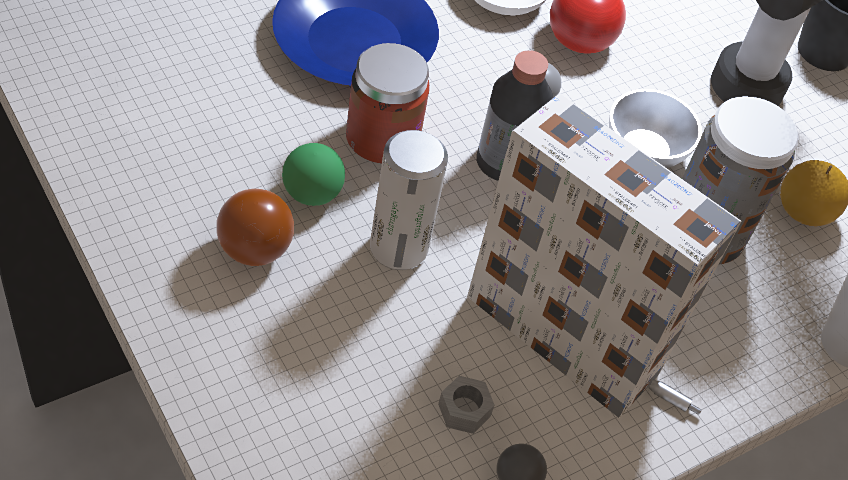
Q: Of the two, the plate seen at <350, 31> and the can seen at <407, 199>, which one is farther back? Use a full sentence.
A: Of the plate seen at <350, 31> and the can seen at <407, 199>, the more distant from the viewpoint is the plate.
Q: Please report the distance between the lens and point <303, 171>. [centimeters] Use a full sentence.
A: Looking through the camera, point <303, 171> is about 108.4 cm away.
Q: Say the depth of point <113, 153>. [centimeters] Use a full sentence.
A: Seen from the camera, point <113, 153> lies at a depth of 113.4 cm.
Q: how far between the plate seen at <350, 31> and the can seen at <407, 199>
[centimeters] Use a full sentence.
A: A straight line from the plate seen at <350, 31> to the can seen at <407, 199> would be 31.7 cm long.
